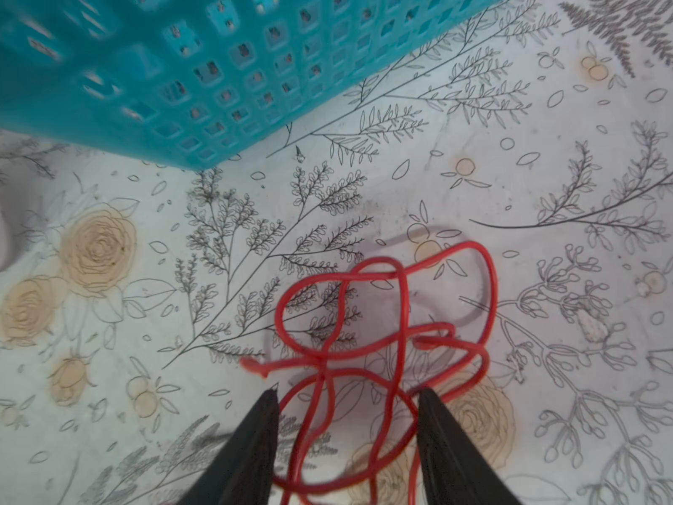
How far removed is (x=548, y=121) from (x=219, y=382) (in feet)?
0.611

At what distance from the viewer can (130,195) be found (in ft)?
0.471

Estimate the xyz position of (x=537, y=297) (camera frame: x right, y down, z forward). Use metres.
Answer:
(0.086, 0.018, 0.117)

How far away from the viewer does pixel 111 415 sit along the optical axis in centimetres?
13.0

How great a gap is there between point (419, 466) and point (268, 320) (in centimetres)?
8.3

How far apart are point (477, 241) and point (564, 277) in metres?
0.038

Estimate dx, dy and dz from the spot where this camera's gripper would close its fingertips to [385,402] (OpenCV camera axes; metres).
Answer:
(0.017, 0.010, 0.022)

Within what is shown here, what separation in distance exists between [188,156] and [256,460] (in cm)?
10.3

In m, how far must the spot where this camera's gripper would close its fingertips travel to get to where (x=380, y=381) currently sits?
0.028

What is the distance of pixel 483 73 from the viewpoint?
0.437 ft

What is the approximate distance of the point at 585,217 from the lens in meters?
0.119

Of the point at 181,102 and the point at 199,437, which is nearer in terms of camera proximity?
the point at 181,102

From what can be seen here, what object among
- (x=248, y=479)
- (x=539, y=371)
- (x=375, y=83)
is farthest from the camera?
(x=375, y=83)

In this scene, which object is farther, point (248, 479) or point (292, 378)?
point (292, 378)

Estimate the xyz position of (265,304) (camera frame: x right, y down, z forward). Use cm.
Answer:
(-3.2, 2.2, 12.9)

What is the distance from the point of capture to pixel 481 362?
0.380 ft

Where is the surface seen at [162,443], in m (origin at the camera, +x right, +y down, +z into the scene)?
(-0.074, 0.076, 0.126)

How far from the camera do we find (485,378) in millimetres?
115

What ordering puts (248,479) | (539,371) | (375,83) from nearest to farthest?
(248,479), (539,371), (375,83)

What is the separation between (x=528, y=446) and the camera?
0.110 metres

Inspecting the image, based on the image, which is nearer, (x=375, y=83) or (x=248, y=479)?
(x=248, y=479)

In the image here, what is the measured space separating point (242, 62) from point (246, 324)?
95mm

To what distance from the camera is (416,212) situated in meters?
0.127

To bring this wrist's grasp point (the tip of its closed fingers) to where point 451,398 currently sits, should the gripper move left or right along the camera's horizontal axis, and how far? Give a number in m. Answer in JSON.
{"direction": "right", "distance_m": 0.044}

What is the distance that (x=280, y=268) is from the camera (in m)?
0.131

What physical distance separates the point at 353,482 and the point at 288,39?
150mm

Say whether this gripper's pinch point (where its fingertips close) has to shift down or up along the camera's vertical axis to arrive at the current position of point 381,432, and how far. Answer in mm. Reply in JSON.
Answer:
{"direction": "down", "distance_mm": 21}
